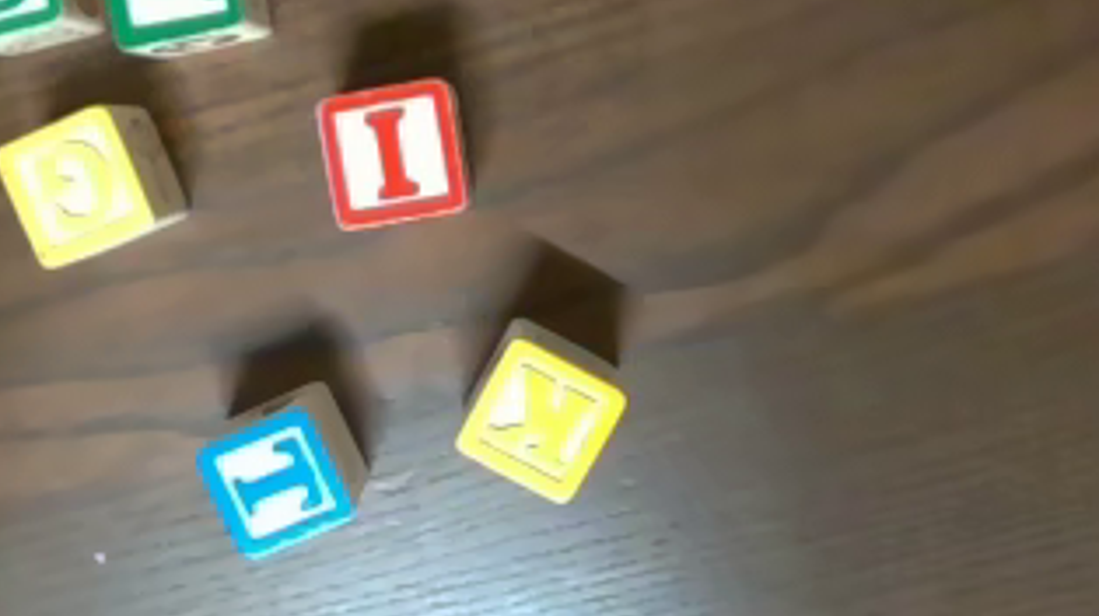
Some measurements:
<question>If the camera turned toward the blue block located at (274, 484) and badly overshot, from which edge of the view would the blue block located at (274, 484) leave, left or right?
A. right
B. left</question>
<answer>A. right</answer>
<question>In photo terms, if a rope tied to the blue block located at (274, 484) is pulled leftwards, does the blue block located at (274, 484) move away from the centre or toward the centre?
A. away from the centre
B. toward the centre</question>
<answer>A. away from the centre</answer>
